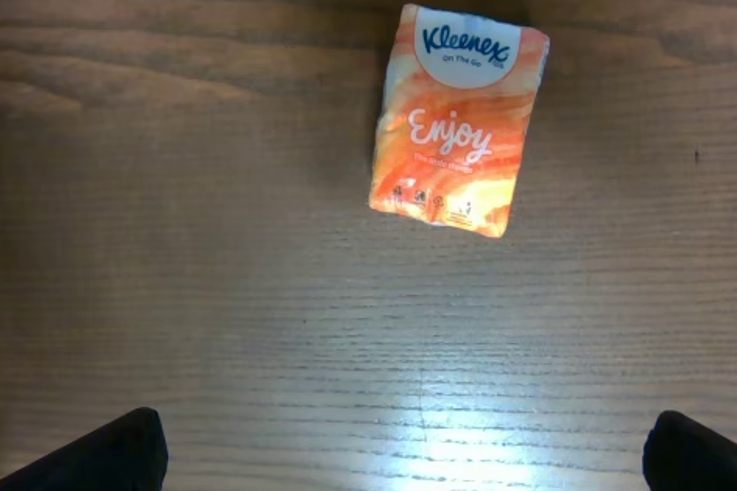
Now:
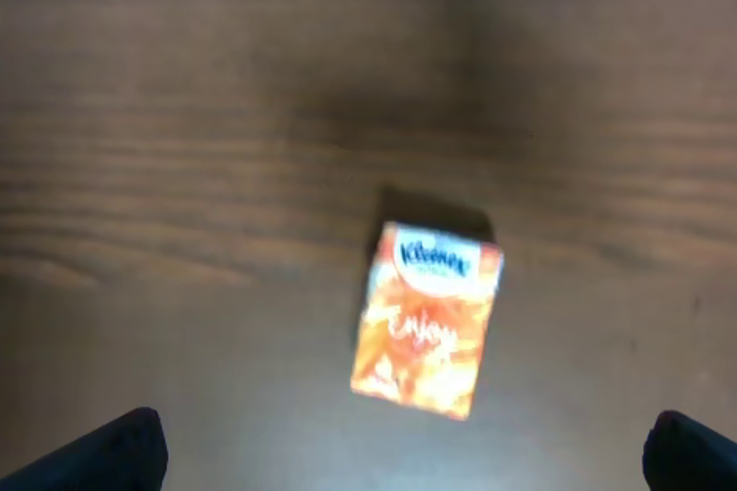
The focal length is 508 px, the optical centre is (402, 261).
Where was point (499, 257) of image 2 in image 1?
[543, 45]
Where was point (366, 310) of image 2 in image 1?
[384, 116]
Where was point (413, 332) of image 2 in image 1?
[440, 137]
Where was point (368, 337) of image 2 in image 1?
[387, 146]
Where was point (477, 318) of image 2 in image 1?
[516, 116]
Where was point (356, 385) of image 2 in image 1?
[374, 205]
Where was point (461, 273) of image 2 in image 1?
[498, 62]
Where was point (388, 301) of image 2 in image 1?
[410, 100]
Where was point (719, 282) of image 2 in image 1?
out of view
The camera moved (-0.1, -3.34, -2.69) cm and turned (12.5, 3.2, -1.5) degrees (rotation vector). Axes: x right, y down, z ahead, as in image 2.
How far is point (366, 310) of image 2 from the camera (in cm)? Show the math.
In image 1: (384, 116)
Lens distortion: small
Without the rotation = (384, 116) rotated by (-12.5, -3.2, 1.5) degrees = (359, 230)
Parallax in y = 230 - 310 = -80 px
Pixels from centre = 230 - 261 = -31 px
Depth = (focal length * move down - pixels from centre * move ahead) / parallax = (508 * (-3.34) - (-31) * (-2.69)) / (-80) = (-1696.72 - 83.39) / (-80) = -1780.11 / (-80) = 22.3 cm
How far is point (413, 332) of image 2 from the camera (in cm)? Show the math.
In image 1: (440, 137)
Lens distortion: small
Without the rotation = (440, 137) rotated by (-12.5, -3.2, 1.5) degrees = (412, 251)
Parallax in y = 251 - 332 = -81 px
Pixels from centre = 251 - 261 = -10 px
Depth = (focal length * move down - pixels from centre * move ahead) / parallax = (508 * (-3.34) - (-10) * (-2.69)) / (-81) = (-1696.72 - 26.9) / (-81) = -1723.62 / (-81) = 21.3 cm
